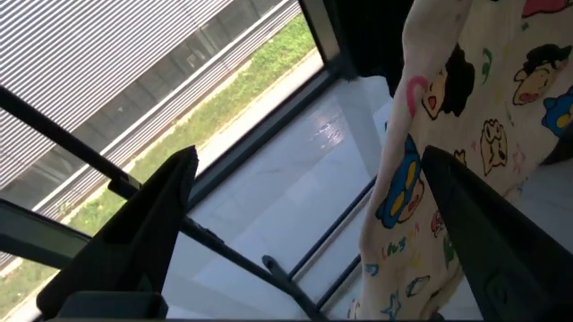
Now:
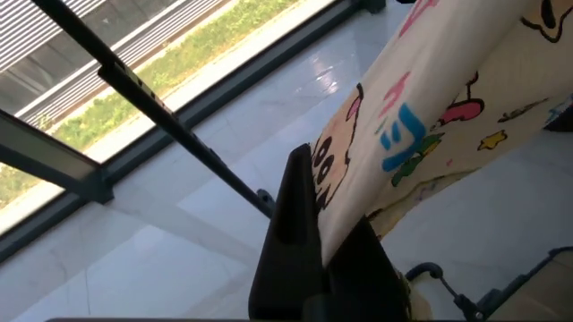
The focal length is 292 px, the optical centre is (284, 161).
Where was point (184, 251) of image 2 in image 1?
out of view
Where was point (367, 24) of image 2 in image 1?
[346, 89]
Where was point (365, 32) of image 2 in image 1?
[344, 98]
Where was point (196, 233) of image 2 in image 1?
[206, 307]
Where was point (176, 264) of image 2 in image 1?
out of view
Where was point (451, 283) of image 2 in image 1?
out of view
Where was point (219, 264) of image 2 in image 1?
out of view
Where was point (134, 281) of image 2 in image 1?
out of view
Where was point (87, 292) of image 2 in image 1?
out of view
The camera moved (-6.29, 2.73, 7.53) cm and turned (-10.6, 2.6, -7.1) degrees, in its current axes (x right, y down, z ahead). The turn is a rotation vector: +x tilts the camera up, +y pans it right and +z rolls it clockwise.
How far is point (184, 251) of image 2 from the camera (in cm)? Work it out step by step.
In image 1: out of view, so can't triangulate
Depth ≈ 85.6 cm
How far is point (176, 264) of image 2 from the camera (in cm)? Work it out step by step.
In image 1: out of view, so can't triangulate
Depth ≈ 84.5 cm
